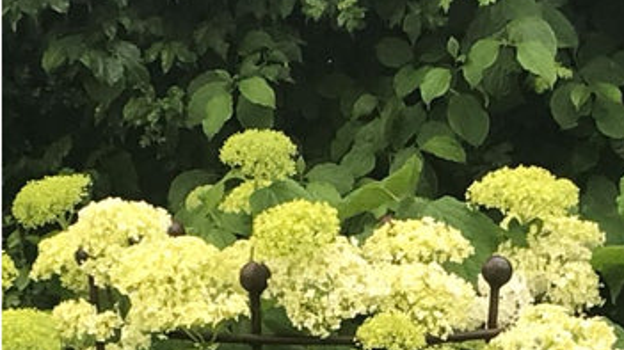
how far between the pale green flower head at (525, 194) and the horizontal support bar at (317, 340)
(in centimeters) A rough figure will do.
37 centimeters
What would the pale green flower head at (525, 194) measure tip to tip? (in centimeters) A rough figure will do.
15 centimeters
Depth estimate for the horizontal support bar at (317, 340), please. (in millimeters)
2504 millimeters
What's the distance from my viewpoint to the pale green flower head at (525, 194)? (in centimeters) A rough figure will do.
266 centimeters
